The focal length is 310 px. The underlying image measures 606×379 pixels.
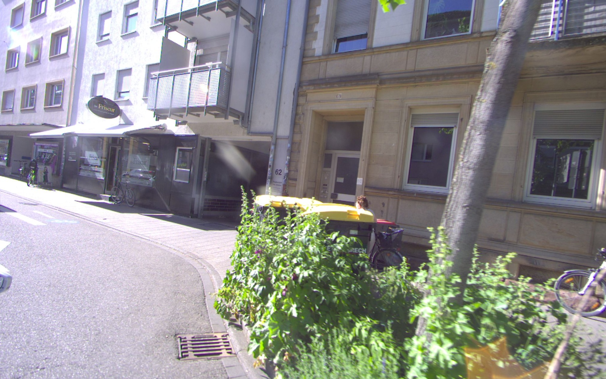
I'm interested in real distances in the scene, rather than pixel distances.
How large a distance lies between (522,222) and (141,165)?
41.5 ft

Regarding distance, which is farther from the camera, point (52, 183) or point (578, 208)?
point (52, 183)

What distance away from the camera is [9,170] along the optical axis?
2042 centimetres

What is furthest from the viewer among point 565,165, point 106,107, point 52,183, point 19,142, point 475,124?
point 19,142

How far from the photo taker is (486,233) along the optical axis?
2.14 meters

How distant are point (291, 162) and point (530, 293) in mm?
5922

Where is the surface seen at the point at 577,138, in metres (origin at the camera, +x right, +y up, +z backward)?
(4.90, 1.02, -5.60)

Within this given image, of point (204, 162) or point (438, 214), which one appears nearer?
point (438, 214)

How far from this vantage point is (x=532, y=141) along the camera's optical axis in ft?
19.2

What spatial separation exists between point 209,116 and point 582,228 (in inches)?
360

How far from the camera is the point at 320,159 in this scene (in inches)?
346

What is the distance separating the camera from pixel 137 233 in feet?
25.8

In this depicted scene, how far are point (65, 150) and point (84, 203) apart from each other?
599 centimetres

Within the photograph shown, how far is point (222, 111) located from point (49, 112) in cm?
1489

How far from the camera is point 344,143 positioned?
8651 millimetres

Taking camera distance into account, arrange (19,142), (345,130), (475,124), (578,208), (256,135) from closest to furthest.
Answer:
(475,124)
(578,208)
(345,130)
(256,135)
(19,142)

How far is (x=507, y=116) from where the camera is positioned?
80.6 inches

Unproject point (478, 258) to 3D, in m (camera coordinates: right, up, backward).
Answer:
(1.15, -0.38, -2.05)

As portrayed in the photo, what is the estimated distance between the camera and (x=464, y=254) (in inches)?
85.3

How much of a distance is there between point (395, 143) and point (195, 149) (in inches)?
272

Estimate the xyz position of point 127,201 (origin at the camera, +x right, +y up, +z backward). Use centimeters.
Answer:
(-693, -14, -1218)

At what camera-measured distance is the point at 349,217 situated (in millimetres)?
4061

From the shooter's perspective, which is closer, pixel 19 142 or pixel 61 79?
pixel 61 79
